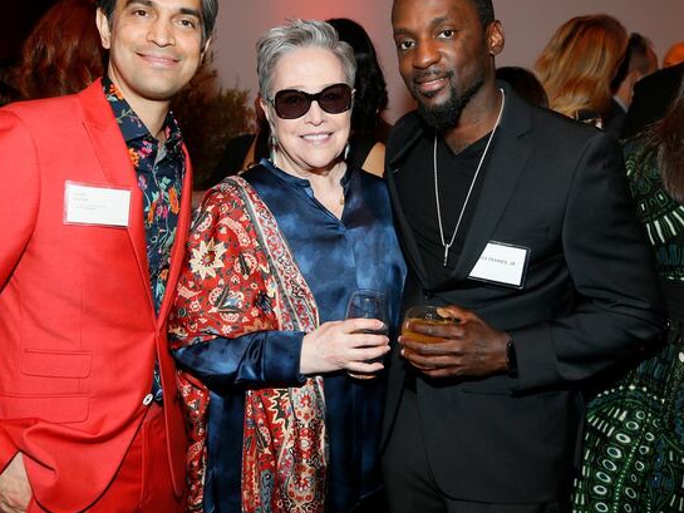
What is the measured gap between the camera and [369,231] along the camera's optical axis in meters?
1.91

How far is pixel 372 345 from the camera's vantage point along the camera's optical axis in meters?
1.57

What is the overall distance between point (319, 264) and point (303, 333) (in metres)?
0.19

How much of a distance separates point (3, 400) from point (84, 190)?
49 centimetres

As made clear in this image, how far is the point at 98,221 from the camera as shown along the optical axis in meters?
1.45

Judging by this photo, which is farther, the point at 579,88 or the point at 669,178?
the point at 579,88

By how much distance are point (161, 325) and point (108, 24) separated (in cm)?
77

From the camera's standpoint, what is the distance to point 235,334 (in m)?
1.72

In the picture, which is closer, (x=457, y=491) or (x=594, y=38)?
(x=457, y=491)

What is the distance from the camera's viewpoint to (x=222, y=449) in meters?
1.84

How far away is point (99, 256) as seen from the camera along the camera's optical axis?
4.82ft

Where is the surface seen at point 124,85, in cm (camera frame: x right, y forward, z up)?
(-53, 162, 42)

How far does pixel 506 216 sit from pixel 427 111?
1.26ft

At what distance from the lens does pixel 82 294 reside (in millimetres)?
1453

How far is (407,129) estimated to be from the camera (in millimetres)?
2064

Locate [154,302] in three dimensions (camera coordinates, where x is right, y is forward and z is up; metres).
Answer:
(-0.47, 1.66, -0.12)

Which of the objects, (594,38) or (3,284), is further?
(594,38)

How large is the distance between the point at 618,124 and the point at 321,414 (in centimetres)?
316

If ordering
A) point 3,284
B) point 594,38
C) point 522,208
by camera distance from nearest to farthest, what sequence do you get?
point 3,284
point 522,208
point 594,38

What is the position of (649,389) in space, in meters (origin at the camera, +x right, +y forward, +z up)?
(0.82, 1.85, -0.35)

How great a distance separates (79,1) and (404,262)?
158 centimetres

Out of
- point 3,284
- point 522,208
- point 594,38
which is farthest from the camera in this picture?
point 594,38

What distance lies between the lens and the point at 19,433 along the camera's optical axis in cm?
141
